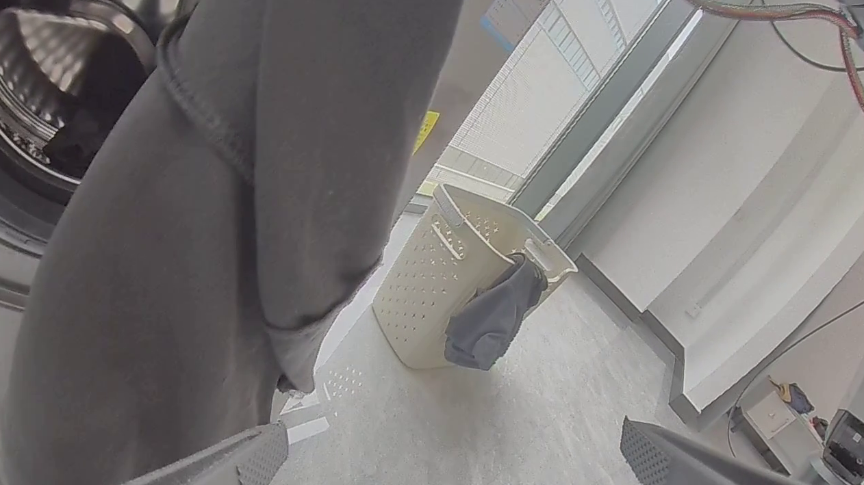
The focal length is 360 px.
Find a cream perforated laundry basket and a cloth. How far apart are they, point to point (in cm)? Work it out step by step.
Cream perforated laundry basket: at (463, 244), depth ≈ 64.9 cm
Cloth: at (480, 332), depth ≈ 60.0 cm
Gap across the image ≈ 15.4 cm
Depth gap = 64.9 − 60.0 = 4.9 cm
Distance = √(gap across the image² + depth gap²) = √(15.4² + 4.9²) = 16.2 cm
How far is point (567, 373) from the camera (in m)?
1.161
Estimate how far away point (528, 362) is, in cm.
107.5
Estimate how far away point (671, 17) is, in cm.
153.8
